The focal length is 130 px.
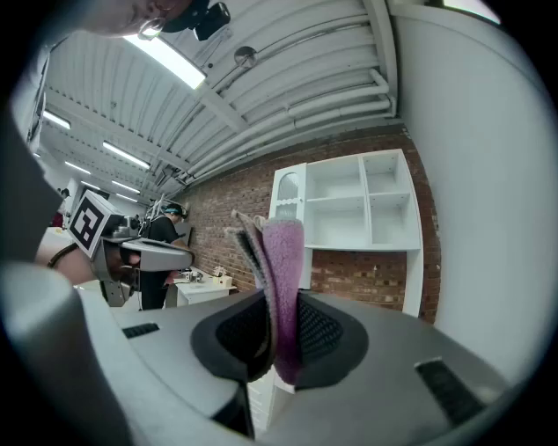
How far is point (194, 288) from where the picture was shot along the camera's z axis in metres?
1.128

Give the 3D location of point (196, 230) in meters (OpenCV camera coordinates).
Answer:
(-1.580, 0.155, 2.309)

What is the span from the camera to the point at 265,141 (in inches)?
63.90

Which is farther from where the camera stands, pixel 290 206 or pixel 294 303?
pixel 290 206

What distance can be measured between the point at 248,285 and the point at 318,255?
86.4 cm

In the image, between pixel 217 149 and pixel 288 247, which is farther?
pixel 217 149

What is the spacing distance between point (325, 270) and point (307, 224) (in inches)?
17.02

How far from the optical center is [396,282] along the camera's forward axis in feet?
2.396

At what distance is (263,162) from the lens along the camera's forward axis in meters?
1.769

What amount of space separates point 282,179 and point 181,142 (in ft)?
7.987

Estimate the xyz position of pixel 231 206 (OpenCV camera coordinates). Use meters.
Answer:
(-0.696, -0.247, 1.887)

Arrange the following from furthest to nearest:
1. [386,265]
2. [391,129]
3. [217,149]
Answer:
[217,149]
[391,129]
[386,265]

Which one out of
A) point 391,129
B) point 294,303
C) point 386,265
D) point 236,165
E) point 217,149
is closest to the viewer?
point 294,303

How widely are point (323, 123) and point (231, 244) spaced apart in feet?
6.114

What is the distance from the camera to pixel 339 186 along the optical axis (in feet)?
3.404

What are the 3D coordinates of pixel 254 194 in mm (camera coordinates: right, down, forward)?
(-316, -367, 1687)

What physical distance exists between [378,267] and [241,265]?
4.594 ft

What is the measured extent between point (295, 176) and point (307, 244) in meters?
0.541

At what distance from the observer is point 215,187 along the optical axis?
2320 millimetres

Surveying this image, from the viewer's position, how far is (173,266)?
0.485ft

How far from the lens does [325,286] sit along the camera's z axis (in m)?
1.002

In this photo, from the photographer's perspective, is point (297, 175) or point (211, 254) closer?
point (297, 175)

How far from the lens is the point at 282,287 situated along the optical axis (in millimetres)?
89
